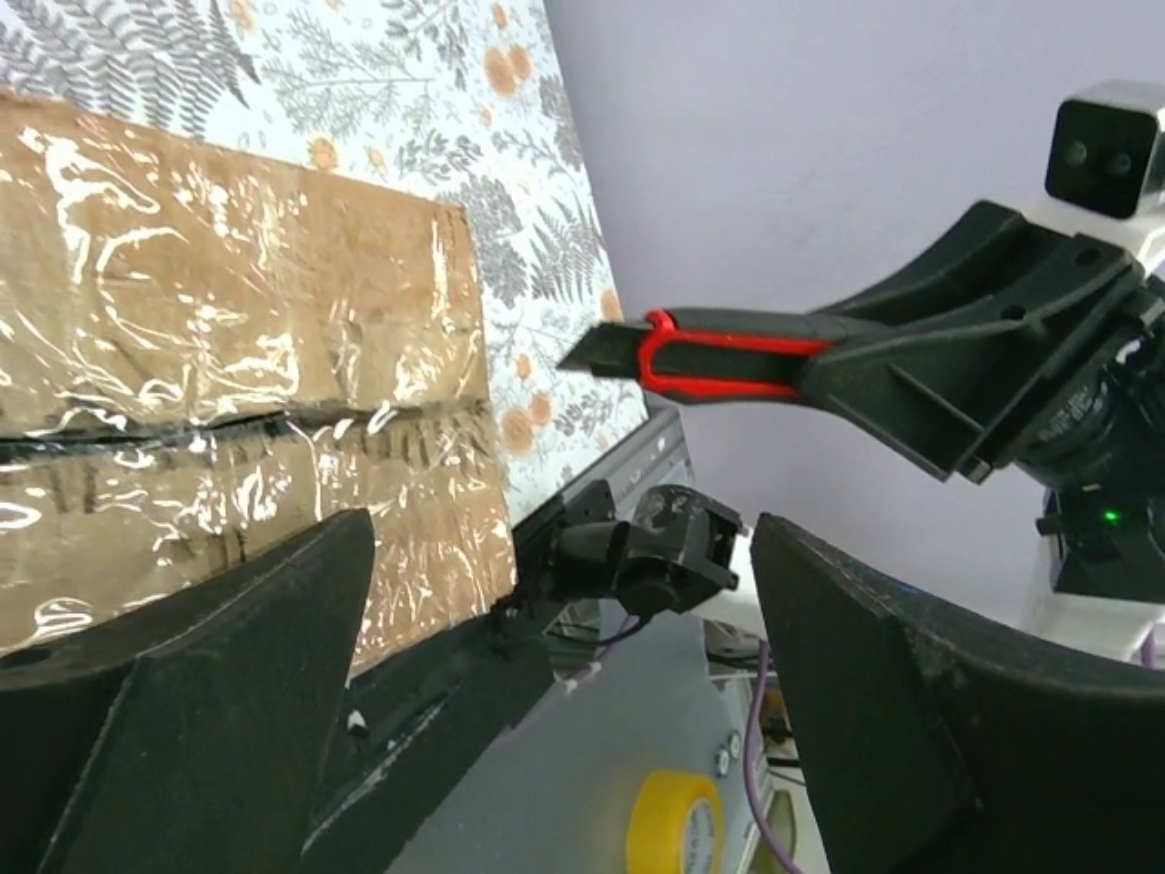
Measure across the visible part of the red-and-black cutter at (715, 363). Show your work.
Real span ≈ 3.1 cm
Endpoints: (715, 310), (715, 401)
Span in pixels = 401 - 310 = 91 px
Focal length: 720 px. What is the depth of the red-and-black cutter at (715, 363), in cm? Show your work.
Distance = focal length · real span / span in pixels = 720 · 3.1 / 91 = 24.5 cm
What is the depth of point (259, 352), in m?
0.13
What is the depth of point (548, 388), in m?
0.61
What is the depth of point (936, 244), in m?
0.29
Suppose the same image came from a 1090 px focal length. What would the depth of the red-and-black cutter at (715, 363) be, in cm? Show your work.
Distance = focal length · real span / span in pixels = 1090 · 3.1 / 91 = 37.1 cm
